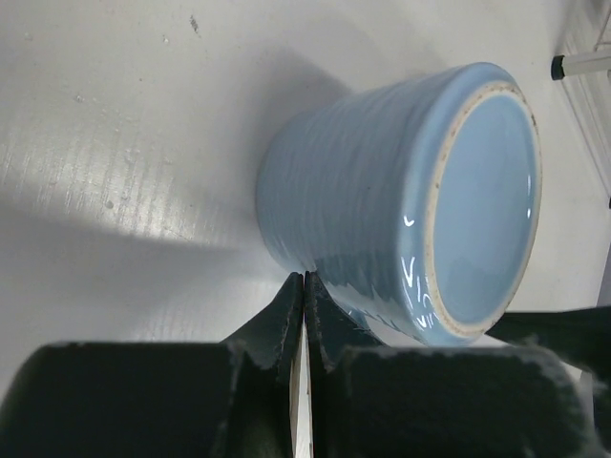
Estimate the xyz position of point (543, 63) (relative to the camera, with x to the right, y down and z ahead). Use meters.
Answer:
(0.230, -0.164, 0.358)

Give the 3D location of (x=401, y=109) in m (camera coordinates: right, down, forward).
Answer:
(0.029, -0.038, 0.114)

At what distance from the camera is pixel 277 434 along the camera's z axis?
0.201 ft

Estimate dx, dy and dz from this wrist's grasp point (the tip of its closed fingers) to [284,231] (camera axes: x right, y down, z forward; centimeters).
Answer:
(-0.9, -1.9, 0.1)

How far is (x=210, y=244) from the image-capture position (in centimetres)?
15.4

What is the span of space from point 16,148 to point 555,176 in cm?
48.8

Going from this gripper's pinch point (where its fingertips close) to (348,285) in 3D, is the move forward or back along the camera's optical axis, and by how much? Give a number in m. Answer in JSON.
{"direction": "back", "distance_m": 0.020}

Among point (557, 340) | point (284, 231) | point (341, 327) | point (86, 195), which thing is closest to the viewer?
point (341, 327)

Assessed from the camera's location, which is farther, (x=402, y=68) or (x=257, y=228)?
(x=402, y=68)

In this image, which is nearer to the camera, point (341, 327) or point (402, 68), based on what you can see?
point (341, 327)

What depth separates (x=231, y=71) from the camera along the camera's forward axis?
0.490ft

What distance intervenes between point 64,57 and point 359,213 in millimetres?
102

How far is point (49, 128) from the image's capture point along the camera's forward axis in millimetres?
113

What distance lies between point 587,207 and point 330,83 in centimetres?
53.0

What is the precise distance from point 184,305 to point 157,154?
0.060m

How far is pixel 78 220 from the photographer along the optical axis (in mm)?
122

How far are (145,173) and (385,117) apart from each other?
0.085 m

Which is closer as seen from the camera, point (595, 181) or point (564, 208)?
point (564, 208)

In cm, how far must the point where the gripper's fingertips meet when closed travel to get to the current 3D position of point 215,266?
3.9

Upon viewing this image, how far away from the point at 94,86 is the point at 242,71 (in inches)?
2.26

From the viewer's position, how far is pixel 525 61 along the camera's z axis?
0.330 metres

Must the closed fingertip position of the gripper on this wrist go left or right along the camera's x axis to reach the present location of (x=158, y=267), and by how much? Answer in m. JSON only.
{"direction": "left", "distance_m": 0.056}

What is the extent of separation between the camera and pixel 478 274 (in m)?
0.136

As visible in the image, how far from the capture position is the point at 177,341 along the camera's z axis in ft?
0.491

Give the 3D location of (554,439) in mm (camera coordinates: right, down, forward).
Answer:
(19, 16, 29)

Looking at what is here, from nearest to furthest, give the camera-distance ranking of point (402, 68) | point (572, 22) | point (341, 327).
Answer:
point (341, 327) < point (402, 68) < point (572, 22)

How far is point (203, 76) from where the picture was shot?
0.142 meters
